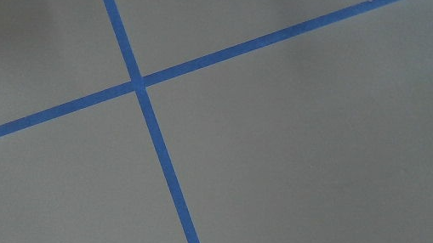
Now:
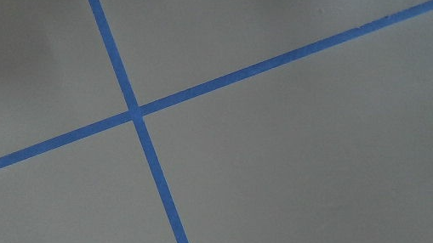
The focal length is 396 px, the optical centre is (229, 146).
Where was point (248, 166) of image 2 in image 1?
[254, 142]
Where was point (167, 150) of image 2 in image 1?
[170, 123]
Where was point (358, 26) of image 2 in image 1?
[370, 0]
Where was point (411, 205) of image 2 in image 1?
[418, 184]
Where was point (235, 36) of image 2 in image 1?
[242, 6]
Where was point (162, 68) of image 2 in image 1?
[167, 38]
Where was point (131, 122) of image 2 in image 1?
[133, 93]
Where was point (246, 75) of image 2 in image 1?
[253, 47]
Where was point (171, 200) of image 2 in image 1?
[173, 174]
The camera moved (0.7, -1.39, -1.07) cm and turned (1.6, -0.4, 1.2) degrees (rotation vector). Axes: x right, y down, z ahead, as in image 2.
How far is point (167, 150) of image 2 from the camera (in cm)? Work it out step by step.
Match in image 1: (170, 123)
Lens distortion: small
Without the rotation = (170, 123) rotated by (-1.6, 0.4, -1.2) degrees = (173, 135)
Shift in y = 135 - 150 = -15 px
Pixels from centre = 135 - 146 = -11 px
Depth = (focal length · move down - pixels from centre · move ahead) / shift = (396 · (-1.39) - (-11) · (-1.07)) / (-15) = (-550.44 - 11.77) / (-15) = -562.21 / (-15) = 37.5 cm
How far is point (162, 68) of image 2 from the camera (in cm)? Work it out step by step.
Match in image 1: (167, 38)
Lens distortion: small
Without the rotation = (167, 38) rotated by (-1.6, 0.4, -1.2) degrees = (168, 51)
Shift in y = 51 - 68 = -17 px
Pixels from centre = 51 - 146 = -95 px
Depth = (focal length · move down - pixels from centre · move ahead) / shift = (396 · (-1.39) - (-95) · (-1.07)) / (-17) = (-550.44 - 101.65) / (-17) = -652.09 / (-17) = 38.4 cm
